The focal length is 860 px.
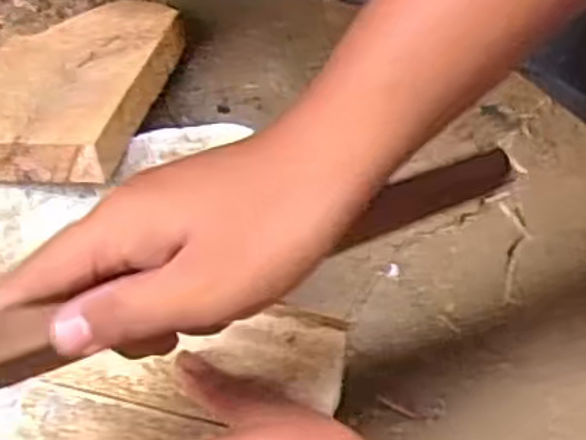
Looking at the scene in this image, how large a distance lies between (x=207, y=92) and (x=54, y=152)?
16.1 centimetres

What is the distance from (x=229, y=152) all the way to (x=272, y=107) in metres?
0.315

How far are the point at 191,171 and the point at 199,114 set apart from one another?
31.1 centimetres

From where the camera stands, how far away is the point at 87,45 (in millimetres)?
579

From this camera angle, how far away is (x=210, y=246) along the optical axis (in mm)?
301

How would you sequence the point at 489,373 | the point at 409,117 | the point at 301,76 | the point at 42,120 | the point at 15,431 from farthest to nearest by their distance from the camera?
the point at 301,76, the point at 489,373, the point at 42,120, the point at 15,431, the point at 409,117

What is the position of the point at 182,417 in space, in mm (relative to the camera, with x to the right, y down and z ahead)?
(-59, 104, 452)

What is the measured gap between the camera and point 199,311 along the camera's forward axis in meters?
0.302

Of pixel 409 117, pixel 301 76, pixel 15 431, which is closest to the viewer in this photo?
pixel 409 117

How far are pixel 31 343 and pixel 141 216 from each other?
0.218 ft

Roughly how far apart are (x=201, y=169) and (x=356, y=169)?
58 millimetres

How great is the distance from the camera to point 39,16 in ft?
2.128

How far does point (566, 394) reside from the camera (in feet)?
1.872

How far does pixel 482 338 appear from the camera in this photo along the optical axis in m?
0.578

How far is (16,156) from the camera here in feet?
1.640

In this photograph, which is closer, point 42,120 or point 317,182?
point 317,182

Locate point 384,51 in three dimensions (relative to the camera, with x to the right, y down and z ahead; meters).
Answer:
(0.032, -0.059, 0.300)

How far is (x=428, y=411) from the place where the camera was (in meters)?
0.564

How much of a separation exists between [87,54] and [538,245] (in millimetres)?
335

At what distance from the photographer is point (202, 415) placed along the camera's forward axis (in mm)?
452

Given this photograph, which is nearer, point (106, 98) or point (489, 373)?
point (106, 98)

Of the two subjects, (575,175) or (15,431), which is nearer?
(15,431)

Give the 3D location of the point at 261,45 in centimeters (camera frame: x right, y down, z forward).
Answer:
(-2.4, -13.1, 64.3)
